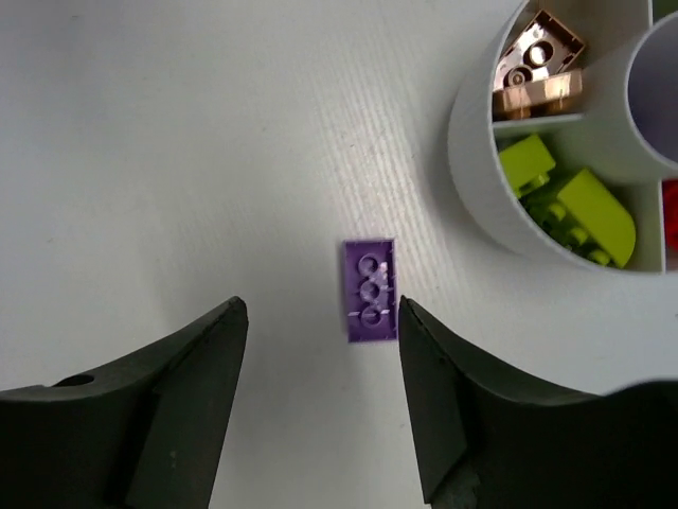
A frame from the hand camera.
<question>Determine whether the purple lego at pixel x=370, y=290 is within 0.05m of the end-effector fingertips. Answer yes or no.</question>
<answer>No</answer>
